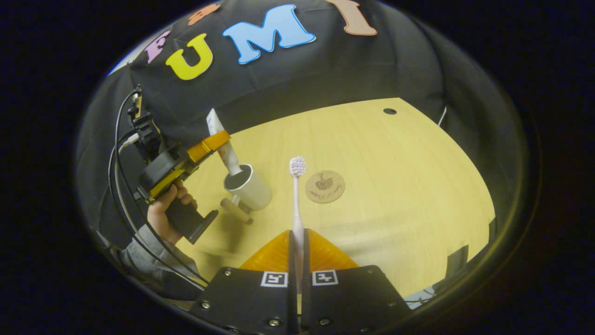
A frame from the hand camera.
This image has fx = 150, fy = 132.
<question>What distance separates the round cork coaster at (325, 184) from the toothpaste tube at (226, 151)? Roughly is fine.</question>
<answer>around 23 cm</answer>
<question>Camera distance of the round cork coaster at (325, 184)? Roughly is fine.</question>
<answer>around 34 cm</answer>
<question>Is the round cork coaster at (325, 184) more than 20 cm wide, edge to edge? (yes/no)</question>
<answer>no</answer>
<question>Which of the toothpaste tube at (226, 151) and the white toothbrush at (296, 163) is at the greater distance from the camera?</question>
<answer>the toothpaste tube</answer>
